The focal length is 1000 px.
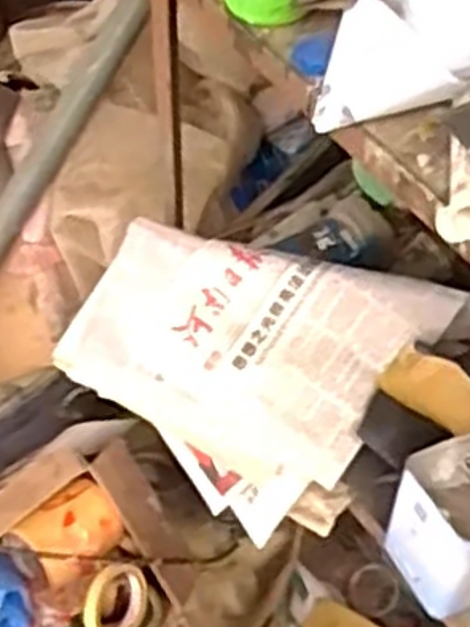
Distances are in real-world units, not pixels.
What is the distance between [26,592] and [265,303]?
1.412ft

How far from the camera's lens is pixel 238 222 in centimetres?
138.5

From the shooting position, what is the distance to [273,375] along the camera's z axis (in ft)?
3.63

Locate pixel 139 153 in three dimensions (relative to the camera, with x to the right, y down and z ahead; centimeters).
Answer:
(-13.0, -21.6, 136.8)

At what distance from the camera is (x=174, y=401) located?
111.0 cm

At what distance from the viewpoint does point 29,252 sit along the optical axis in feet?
4.64

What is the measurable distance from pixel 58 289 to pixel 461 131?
828mm

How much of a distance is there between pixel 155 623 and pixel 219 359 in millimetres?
353

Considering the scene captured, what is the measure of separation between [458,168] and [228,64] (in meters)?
0.79

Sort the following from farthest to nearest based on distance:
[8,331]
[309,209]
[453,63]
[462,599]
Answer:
[8,331]
[309,209]
[462,599]
[453,63]

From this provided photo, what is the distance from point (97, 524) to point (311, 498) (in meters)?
0.28

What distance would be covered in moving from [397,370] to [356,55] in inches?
16.76

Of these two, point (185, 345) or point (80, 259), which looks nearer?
point (185, 345)

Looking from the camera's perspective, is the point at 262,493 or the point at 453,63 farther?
the point at 262,493

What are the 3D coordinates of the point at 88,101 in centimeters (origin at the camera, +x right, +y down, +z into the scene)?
(-20.1, -29.0, 137.7)

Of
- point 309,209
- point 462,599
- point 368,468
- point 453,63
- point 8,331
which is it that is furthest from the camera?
point 8,331

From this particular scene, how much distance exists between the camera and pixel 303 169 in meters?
1.39

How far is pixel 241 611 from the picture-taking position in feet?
4.51

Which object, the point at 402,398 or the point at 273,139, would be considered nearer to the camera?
the point at 402,398

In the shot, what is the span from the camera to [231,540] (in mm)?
1409

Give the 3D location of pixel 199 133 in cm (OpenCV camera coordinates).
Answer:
(-5.0, -25.2, 141.7)

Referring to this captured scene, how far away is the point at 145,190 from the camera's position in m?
1.35

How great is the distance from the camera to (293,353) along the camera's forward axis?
1.11m
